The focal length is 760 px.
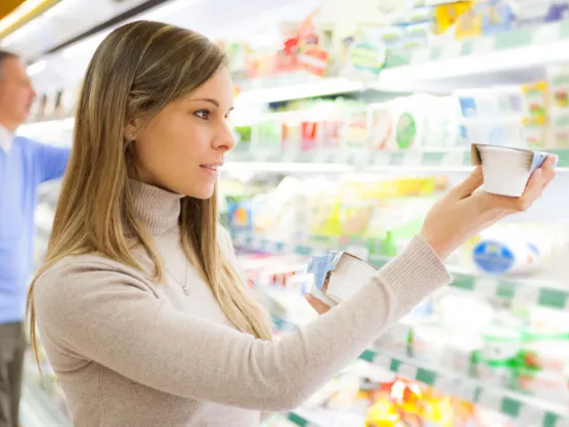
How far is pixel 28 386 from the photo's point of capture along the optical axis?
5085 mm

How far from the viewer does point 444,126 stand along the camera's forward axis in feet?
7.17

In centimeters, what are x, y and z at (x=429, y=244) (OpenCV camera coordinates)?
(22, 5, 116)

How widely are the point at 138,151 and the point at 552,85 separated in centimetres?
93

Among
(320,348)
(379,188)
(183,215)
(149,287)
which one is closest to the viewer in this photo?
(320,348)

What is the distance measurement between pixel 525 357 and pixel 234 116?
6.48 ft

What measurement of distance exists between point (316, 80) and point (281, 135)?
44 centimetres

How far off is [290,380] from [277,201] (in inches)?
71.6

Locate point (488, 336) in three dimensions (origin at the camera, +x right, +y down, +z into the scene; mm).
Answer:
(538, 324, 1979)

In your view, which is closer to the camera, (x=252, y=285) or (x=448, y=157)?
(x=448, y=157)

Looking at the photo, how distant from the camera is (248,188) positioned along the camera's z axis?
3.51 meters

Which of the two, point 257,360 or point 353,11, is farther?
point 353,11

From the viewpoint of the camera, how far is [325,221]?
2598 mm

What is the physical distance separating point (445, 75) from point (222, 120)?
3.77 ft

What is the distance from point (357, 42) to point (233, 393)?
58.2 inches

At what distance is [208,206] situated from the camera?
1.62 meters

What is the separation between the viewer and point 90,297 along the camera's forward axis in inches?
48.2

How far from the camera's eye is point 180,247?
156 centimetres

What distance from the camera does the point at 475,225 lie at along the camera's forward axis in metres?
1.19

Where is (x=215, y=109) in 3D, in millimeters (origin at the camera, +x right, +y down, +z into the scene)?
(-124, -188, 1373)

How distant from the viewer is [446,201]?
120cm

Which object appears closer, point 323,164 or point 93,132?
point 93,132

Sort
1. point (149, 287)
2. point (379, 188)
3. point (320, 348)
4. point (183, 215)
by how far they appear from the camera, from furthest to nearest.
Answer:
point (379, 188) > point (183, 215) > point (149, 287) > point (320, 348)
